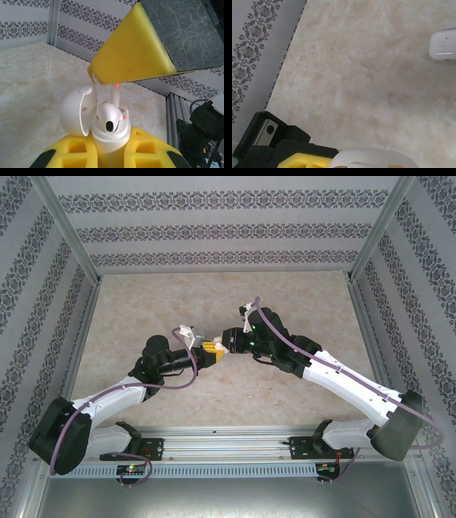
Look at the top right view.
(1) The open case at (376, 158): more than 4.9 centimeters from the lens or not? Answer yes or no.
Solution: yes
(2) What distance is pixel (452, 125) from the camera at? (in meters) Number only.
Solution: 0.323
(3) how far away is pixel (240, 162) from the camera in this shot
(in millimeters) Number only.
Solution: 162
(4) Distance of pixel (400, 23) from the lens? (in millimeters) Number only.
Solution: 441
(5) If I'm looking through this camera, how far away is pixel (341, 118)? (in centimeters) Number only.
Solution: 47.1
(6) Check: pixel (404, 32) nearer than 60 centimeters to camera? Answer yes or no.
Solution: yes
